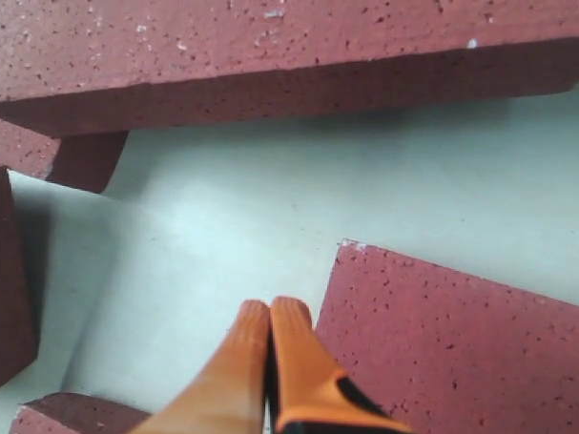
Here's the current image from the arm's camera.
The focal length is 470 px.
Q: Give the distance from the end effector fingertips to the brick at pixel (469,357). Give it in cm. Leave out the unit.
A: 9.7
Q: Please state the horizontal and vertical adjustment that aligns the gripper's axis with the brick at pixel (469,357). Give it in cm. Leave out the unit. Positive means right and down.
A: 7.4, 4.3
